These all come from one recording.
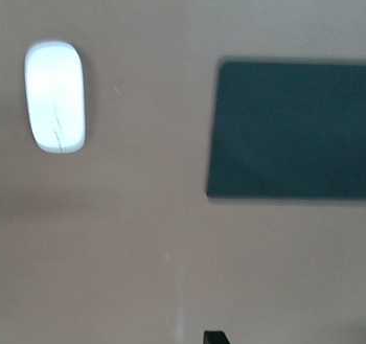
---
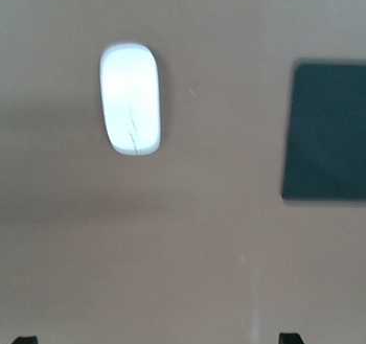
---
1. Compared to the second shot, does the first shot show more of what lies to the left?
No.
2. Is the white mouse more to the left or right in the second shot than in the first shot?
Right.
